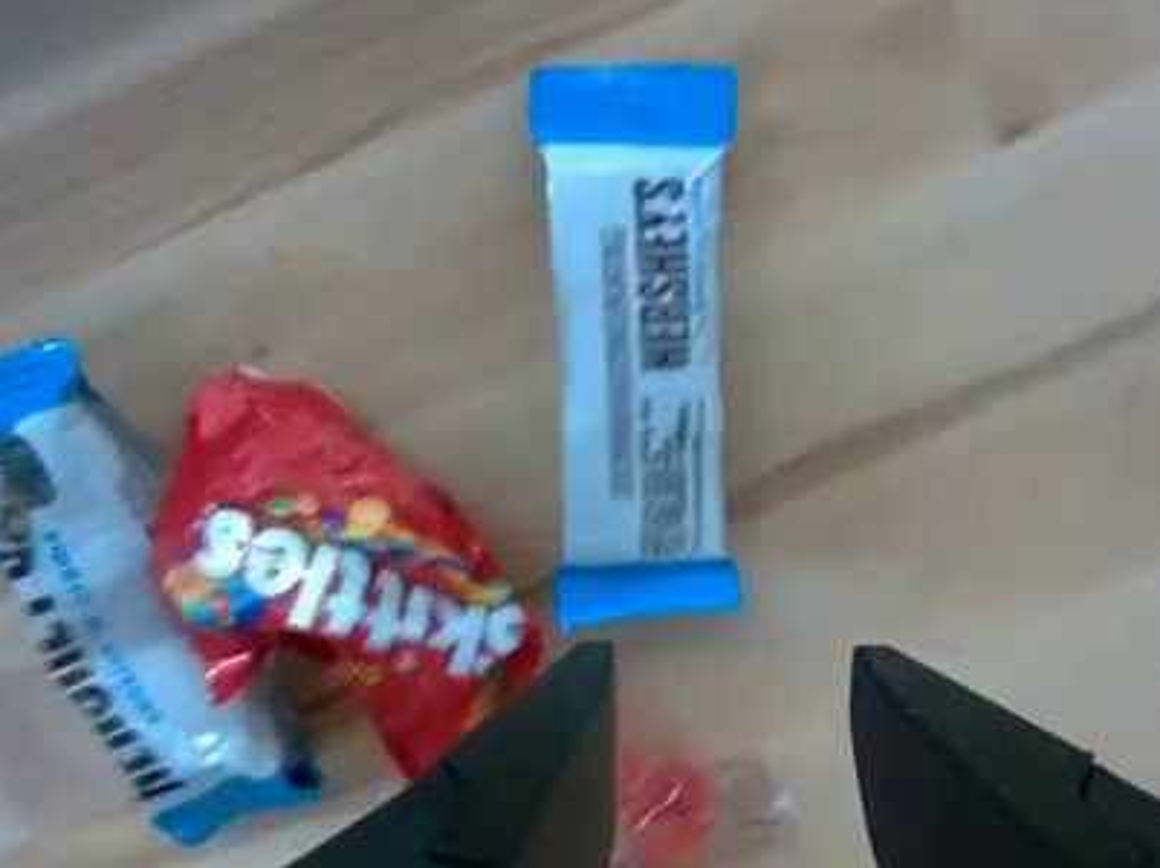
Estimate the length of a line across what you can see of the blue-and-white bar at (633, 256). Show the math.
True size ≈ 9.1 cm
Edges: (633, 65), (633, 611)
Size in the image = 611 - 65 = 546 px
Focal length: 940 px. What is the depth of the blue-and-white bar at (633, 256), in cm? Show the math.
Distance from the camera = focal length * true size / size in the image = 940 * 9.1 / 546 = 15.7 cm
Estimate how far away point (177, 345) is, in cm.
16.3
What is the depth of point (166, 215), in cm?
15.8
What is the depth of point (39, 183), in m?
0.155
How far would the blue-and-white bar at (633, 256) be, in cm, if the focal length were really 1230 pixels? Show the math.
Distance from the camera = focal length * true size / size in the image = 1230 * 9.1 / 546 = 20.5 cm
